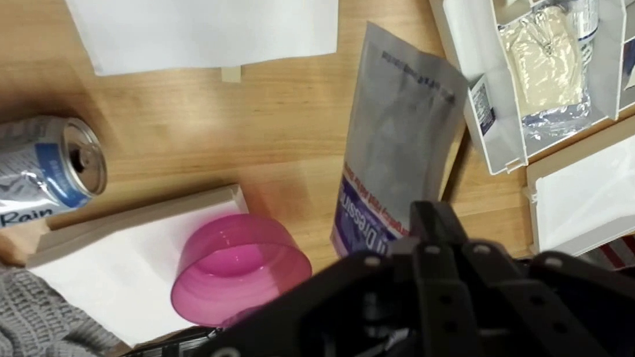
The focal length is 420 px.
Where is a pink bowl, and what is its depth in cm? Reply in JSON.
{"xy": [235, 228], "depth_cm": 34.7}
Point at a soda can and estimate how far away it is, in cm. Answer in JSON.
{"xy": [24, 167], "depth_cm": 25.6}
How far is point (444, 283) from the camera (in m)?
0.102
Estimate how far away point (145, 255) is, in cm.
37.0
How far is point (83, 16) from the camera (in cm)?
25.9
